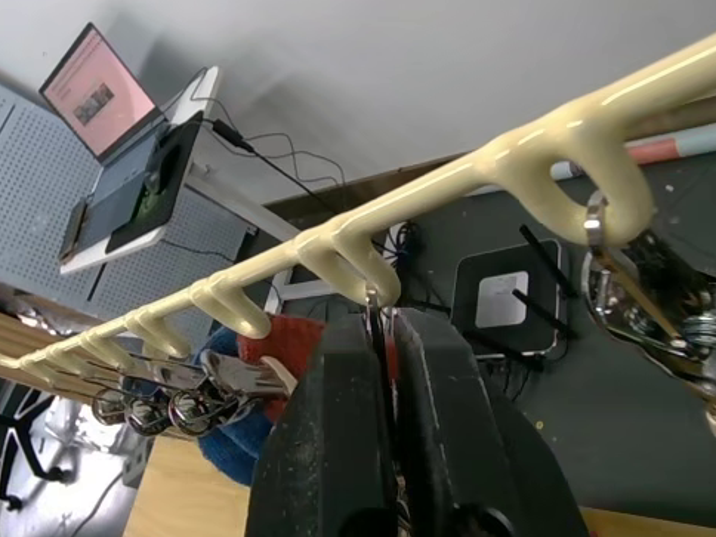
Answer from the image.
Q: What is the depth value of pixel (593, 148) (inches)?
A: approximately 3.1 in
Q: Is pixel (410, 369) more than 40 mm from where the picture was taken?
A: yes
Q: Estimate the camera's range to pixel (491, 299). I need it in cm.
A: approximately 109.8 cm
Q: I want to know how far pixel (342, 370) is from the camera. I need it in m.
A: approximately 0.075 m
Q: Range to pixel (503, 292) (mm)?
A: approximately 1087 mm
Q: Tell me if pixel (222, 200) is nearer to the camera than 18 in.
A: no
